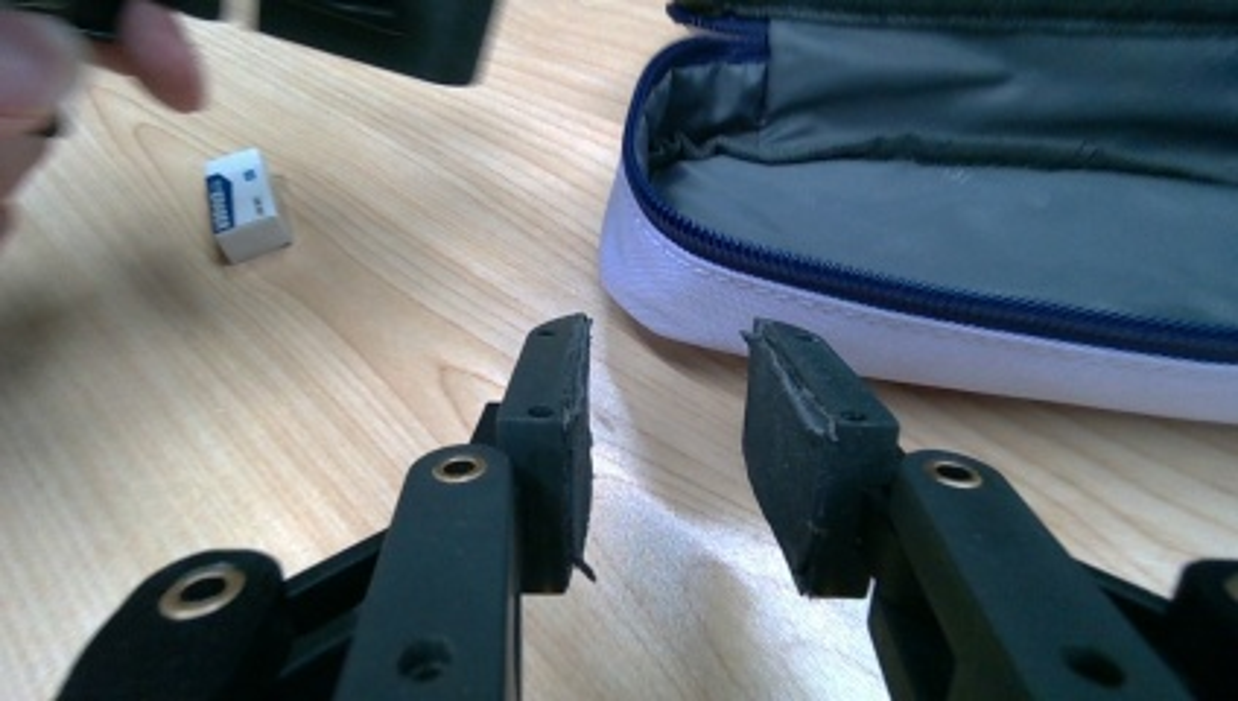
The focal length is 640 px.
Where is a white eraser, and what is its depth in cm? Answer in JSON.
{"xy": [246, 226], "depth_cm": 17.8}
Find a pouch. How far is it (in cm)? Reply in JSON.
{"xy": [927, 179], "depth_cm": 18.0}
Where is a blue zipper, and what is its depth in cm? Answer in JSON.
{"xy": [737, 42], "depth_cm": 19.1}
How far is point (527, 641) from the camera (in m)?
0.11
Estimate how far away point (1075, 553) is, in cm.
12.0
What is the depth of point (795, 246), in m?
0.17
